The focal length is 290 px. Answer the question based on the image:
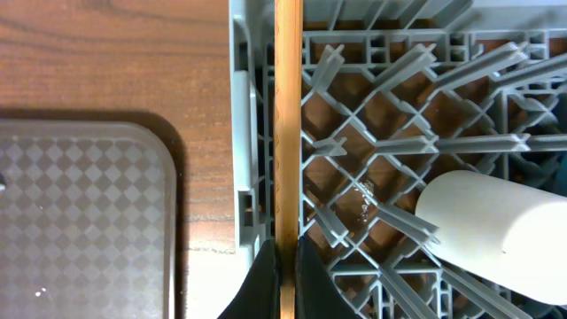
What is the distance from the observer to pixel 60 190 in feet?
0.84

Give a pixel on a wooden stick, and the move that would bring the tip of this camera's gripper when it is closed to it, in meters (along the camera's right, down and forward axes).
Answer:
[288, 105], offset (0.002, -0.050, -0.012)

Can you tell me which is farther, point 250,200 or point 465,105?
point 465,105

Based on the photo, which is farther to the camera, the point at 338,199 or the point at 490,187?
the point at 338,199

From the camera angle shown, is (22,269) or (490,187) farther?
(22,269)

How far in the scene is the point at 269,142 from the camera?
0.802 ft

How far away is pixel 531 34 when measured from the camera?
0.791 ft

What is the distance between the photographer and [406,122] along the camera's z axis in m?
0.24

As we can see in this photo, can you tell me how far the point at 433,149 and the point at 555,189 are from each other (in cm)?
12.6

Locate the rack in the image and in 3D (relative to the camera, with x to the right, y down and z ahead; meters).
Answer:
(241, 115), at (-0.022, -0.024, 0.159)

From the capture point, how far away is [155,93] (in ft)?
0.85

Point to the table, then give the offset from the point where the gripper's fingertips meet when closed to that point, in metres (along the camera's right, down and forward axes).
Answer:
(107, 53), offset (-0.157, -0.130, 0.164)

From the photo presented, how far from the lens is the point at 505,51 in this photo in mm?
169

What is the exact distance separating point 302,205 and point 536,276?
15.1cm

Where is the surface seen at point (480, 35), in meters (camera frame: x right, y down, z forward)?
(0.172, -0.105, 0.245)

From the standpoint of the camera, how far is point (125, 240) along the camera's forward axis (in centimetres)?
25.6

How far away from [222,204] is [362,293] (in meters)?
0.14

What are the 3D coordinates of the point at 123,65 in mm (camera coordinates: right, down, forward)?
(-143, -84, 259)

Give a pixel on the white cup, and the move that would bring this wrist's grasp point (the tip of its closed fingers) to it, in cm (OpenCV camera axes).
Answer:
(496, 231), offset (12.0, 0.6, 6.3)

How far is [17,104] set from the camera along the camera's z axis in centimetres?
25.9
